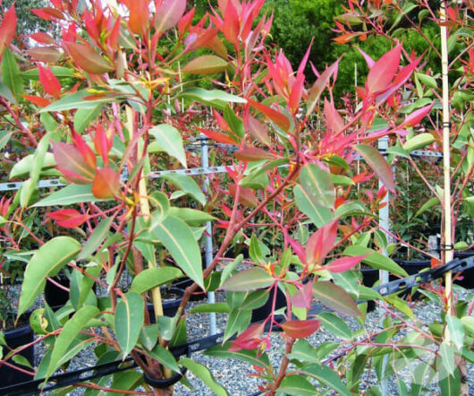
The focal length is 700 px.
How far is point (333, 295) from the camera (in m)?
1.109
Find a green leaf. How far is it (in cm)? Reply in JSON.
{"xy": [46, 267], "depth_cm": 111.3}
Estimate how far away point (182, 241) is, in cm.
108.3
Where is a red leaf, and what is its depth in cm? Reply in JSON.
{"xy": [384, 71], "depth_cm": 109.5}
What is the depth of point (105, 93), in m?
1.091
